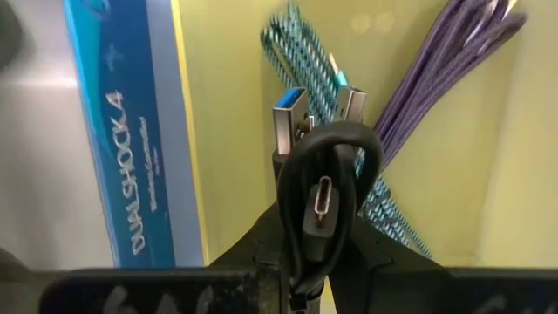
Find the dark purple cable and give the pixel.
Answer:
(440,74)

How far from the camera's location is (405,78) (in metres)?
0.13

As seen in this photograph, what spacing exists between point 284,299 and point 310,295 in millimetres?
20

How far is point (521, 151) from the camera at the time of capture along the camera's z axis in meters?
0.14

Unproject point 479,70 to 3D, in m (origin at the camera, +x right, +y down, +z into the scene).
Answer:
(0.093, -0.042, 0.131)

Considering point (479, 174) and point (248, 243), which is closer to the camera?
point (248, 243)

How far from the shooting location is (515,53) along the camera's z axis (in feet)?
0.41

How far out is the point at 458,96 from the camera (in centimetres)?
13.6

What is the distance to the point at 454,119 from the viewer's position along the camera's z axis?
139mm

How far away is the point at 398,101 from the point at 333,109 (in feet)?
0.10

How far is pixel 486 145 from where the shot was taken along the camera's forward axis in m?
0.14

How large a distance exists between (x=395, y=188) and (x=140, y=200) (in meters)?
0.13

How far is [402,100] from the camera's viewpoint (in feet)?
0.43

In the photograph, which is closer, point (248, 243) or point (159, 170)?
point (248, 243)

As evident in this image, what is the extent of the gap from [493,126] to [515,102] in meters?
0.01

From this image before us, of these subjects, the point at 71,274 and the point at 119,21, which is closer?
the point at 71,274

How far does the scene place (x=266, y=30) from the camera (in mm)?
133

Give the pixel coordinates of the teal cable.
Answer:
[304,53]

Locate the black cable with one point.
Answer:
[324, 188]

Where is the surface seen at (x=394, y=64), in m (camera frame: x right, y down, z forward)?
(0.055, -0.046, 0.136)
